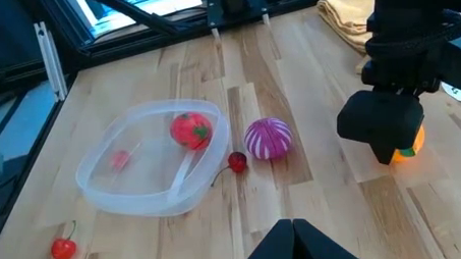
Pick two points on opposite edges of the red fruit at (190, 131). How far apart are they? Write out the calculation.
Physical size ≈ 4.7 cm
Endpoints: (184, 145), (200, 113)
Size in pixels = √((200 − 184)² + (145 − 113)²) = 36 px
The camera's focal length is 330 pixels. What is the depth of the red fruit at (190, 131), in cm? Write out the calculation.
Distance = focal length × physical size ÷ size in pixels = 330 × 4.7 ÷ 36 = 43.1 cm
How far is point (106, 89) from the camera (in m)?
0.618
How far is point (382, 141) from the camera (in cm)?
29.3
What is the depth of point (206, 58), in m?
0.621
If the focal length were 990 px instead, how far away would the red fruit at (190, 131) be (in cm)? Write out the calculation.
Distance = focal length × physical size ÷ size in pixels = 990 × 4.7 ÷ 36 = 129.2 cm
